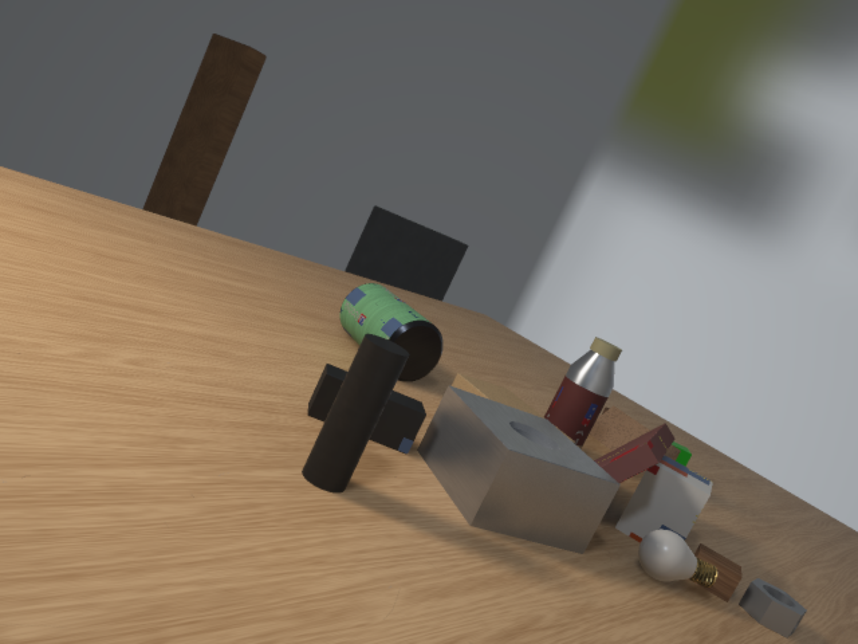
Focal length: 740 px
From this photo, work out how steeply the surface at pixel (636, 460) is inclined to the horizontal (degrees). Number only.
90

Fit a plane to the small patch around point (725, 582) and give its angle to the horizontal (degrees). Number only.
90

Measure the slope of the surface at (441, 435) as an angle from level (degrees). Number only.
90

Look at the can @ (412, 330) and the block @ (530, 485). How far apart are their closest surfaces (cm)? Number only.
16.4

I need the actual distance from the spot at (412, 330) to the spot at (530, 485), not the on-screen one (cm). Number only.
26.9

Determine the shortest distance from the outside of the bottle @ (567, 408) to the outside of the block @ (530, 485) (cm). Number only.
15.3

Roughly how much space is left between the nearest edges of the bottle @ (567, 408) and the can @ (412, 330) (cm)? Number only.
12.5

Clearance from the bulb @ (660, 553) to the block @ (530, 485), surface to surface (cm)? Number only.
4.5

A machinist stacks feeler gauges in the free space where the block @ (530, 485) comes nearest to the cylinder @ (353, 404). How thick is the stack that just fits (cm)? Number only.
8.6

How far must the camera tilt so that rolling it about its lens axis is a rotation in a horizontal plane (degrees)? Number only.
81

